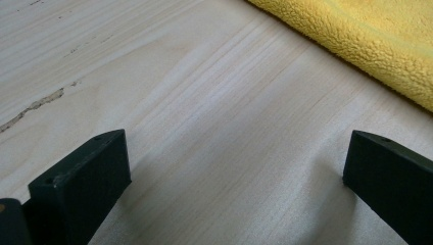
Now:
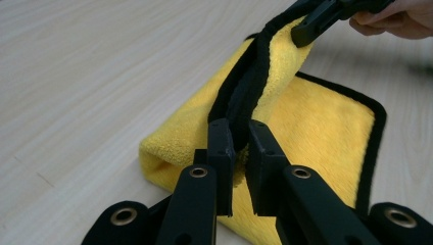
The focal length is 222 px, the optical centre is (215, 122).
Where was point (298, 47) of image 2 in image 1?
moved
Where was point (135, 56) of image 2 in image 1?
out of view
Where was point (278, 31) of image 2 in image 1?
moved
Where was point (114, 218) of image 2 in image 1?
on the gripper
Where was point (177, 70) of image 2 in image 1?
out of view
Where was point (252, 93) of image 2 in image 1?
moved
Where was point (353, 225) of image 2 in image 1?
on the gripper
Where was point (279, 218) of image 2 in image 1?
on the gripper
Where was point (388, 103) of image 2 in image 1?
out of view
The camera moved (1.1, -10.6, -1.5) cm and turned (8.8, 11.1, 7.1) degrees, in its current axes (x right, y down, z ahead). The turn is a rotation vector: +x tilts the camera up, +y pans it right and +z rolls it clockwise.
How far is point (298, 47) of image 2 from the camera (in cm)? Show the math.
Match in image 1: it moved, so can't triangulate
Depth: about 19.0 cm
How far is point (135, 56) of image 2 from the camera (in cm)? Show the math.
Match in image 1: out of view, so can't triangulate
Depth: about 26.0 cm
